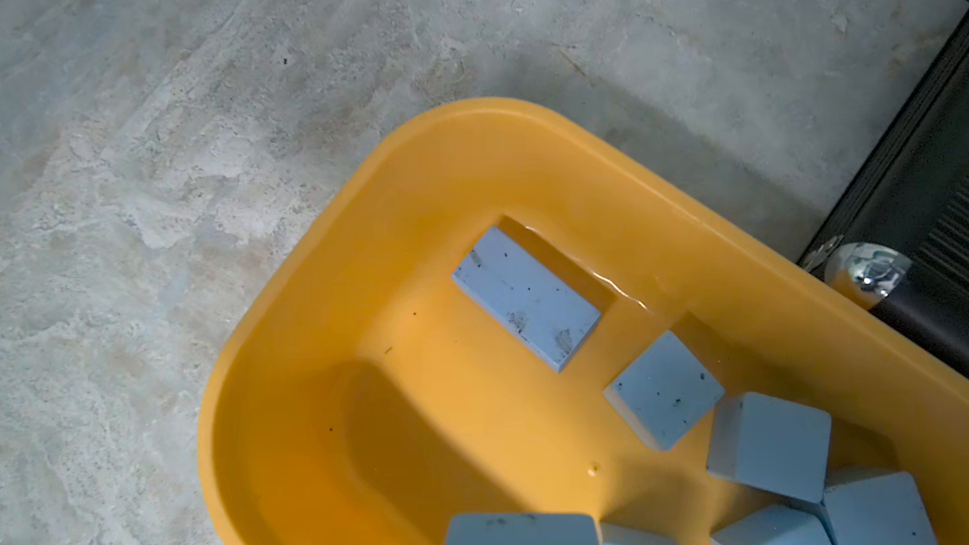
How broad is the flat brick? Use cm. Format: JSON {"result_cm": 2.9}
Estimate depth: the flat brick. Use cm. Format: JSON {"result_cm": 18.5}
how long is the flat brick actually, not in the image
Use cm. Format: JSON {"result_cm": 5.8}
